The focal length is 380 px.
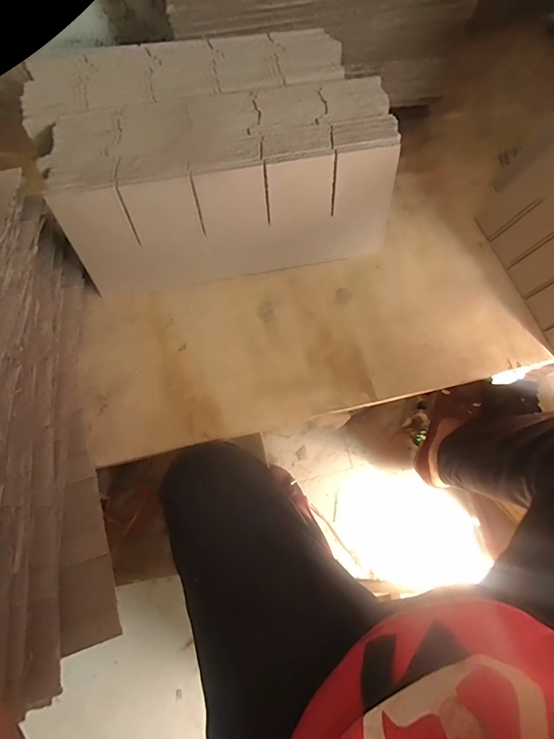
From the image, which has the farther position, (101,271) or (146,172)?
(101,271)

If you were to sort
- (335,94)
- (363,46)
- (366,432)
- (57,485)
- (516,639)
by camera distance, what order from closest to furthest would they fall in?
(516,639), (57,485), (335,94), (363,46), (366,432)

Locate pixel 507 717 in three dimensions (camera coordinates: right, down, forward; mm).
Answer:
(117, 177, 196)

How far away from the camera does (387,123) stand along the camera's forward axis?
20.17 inches

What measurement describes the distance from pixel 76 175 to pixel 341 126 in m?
0.349

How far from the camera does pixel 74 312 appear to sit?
1.892 ft

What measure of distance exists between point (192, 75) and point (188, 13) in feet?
0.265

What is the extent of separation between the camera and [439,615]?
0.313m

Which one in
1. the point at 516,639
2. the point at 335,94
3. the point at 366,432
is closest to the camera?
the point at 516,639

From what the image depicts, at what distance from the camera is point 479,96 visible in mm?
835

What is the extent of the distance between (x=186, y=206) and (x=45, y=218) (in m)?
0.203

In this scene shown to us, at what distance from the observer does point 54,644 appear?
0.398 m

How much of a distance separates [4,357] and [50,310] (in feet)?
0.438

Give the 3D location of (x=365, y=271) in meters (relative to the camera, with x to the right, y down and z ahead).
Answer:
(0.144, -0.159, 0.625)

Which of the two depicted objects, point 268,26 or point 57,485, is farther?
point 268,26

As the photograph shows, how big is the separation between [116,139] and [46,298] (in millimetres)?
234

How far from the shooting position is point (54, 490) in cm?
45.9

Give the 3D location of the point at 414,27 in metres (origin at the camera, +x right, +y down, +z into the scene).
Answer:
(0.218, -0.542, 0.609)

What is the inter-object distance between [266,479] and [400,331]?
299 mm

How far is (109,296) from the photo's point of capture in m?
0.602

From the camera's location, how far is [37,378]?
0.473m

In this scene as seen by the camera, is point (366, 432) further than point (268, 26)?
Yes

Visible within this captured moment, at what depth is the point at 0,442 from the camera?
15.89 inches
